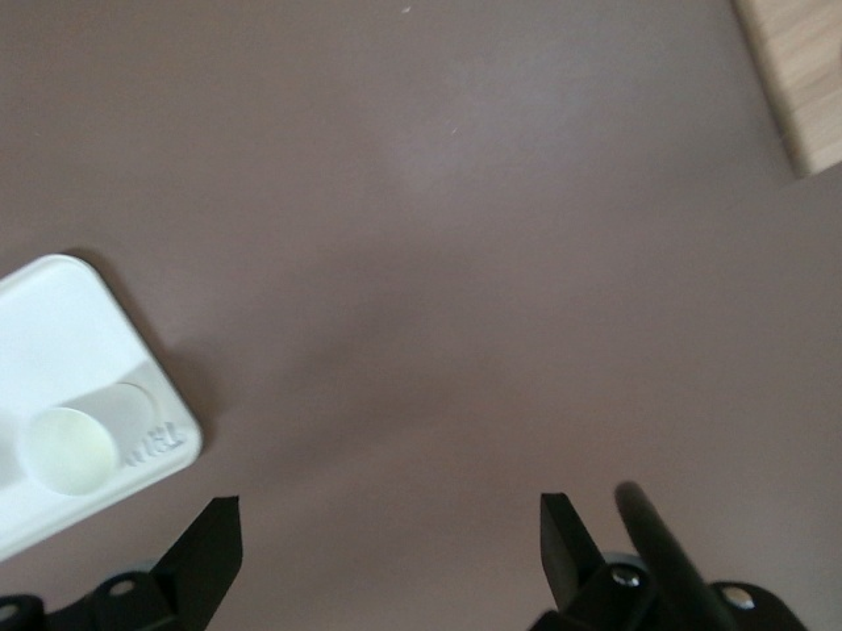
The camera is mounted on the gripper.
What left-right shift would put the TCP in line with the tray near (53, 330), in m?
left 0.320m
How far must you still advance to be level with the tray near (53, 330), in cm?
29.7cm
